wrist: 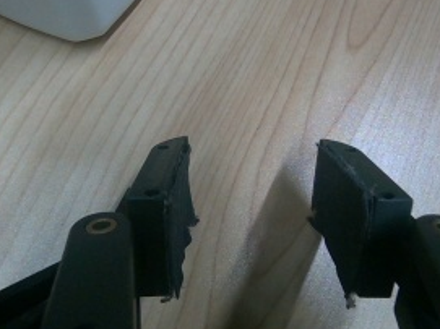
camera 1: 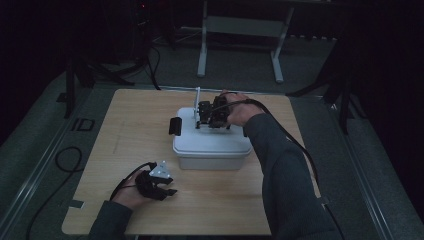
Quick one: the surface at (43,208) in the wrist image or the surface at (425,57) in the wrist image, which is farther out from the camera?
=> The surface at (425,57) in the wrist image.
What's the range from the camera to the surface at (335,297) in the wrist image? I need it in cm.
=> 10.3cm.
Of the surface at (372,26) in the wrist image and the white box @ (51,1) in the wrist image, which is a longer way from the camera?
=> The surface at (372,26) in the wrist image.
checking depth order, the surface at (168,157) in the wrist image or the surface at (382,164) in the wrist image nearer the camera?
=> The surface at (168,157) in the wrist image.
